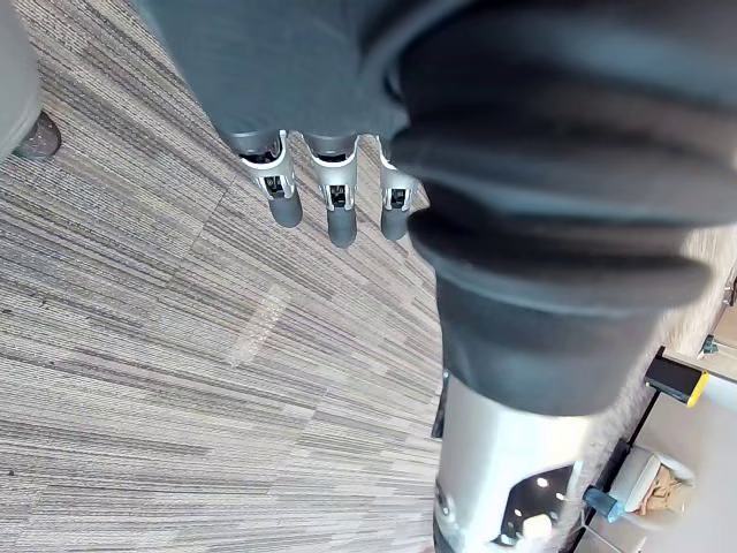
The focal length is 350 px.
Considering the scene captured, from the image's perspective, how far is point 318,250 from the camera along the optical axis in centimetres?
72.1

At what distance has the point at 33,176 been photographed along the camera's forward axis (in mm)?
436

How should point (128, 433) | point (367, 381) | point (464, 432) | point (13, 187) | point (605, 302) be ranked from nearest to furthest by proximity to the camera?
point (605, 302) → point (464, 432) → point (13, 187) → point (128, 433) → point (367, 381)

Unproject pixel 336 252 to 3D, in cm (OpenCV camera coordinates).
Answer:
(-9.3, -7.6, 75.0)

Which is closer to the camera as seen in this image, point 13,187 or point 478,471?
point 478,471

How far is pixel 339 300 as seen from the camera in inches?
31.18

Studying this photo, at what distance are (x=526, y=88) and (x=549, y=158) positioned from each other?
12mm

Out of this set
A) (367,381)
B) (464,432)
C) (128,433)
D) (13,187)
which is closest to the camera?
(464,432)

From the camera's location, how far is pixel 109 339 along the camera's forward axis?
55.0cm

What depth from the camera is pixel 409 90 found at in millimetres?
64

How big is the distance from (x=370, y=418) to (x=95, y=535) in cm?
61.2

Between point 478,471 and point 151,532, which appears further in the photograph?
point 151,532

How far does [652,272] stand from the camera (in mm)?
61

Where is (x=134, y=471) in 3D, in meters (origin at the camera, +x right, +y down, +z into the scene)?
(-0.461, 0.345, 0.647)

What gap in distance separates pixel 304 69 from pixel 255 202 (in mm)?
594

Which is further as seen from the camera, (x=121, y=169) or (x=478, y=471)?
(x=121, y=169)

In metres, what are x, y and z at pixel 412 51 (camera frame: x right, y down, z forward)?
(0.006, -0.040, 0.059)

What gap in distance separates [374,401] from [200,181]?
68.4 cm

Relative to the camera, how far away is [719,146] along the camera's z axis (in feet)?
0.191

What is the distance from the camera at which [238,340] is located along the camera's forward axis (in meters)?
0.683

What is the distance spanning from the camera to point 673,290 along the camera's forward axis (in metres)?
0.062

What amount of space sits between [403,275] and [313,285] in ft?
0.809

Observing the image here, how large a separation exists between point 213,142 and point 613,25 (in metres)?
0.611
